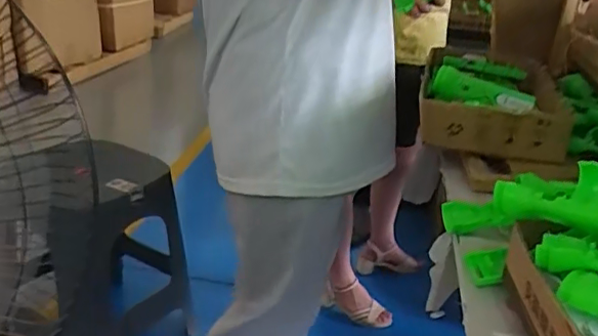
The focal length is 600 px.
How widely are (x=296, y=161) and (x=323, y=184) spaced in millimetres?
105

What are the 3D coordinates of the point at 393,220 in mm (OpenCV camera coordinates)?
(300, 167, 1892)

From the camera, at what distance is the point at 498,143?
2.985ft

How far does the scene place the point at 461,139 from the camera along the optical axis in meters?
0.925

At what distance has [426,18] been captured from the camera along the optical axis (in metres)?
1.530

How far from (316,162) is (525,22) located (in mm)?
660

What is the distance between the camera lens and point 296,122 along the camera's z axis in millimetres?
955

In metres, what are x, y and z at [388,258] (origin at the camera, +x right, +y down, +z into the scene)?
(0.302, 0.305, 2.013)

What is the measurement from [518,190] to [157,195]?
92.9 centimetres

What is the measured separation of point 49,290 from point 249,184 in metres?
0.666

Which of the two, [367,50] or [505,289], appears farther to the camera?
[367,50]

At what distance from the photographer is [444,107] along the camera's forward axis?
2.913ft

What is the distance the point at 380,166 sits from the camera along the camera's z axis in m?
1.111

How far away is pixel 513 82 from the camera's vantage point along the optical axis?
4.145 feet

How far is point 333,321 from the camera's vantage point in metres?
1.745

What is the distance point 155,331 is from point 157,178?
47.3 centimetres

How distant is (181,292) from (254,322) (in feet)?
1.774

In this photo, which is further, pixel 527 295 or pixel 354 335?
pixel 354 335

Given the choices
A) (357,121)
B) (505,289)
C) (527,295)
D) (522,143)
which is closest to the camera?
(527,295)

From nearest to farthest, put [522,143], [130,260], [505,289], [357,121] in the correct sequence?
[505,289]
[522,143]
[357,121]
[130,260]

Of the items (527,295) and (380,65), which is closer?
(527,295)

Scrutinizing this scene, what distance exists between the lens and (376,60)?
0.992 meters

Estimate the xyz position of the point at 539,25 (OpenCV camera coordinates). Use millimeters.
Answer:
(547, -325, 1361)
